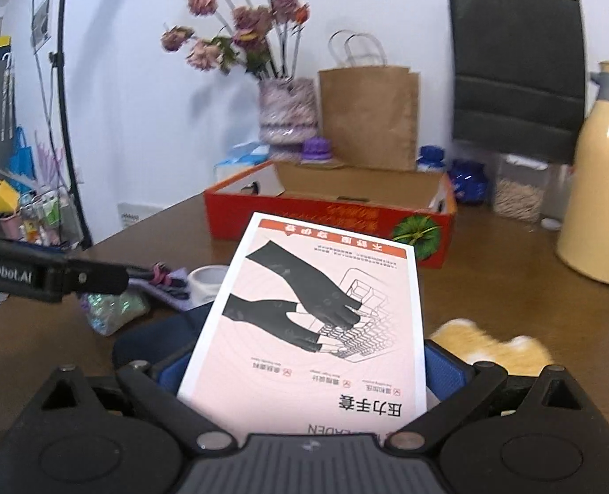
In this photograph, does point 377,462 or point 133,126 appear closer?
point 377,462

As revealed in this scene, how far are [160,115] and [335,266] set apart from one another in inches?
41.53

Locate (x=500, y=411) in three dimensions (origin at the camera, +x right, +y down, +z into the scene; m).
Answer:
(0.056, 0.046, 0.073)

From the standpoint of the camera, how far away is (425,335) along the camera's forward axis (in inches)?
10.51

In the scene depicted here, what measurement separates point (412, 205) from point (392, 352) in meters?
0.485

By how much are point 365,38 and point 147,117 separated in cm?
78.5

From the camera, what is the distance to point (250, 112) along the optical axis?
32.29 inches

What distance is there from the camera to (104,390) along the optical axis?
0.072 m

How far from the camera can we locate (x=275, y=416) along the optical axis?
9.6 cm

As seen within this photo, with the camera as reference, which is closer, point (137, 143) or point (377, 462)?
point (377, 462)

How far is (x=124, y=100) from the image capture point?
40.13 inches

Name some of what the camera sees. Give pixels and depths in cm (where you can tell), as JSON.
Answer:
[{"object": "white glove box", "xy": [325, 315], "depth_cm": 13.1}, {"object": "yellow plush toy", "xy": [488, 341]}]

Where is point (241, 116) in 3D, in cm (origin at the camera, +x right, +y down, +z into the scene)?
(-17.2, -35.8, 83.7)

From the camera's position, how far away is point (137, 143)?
3.512ft

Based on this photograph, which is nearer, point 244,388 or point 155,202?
point 244,388

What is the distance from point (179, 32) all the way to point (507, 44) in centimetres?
68.9

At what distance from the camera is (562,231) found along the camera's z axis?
15.20 inches

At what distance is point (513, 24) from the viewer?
1.262 feet
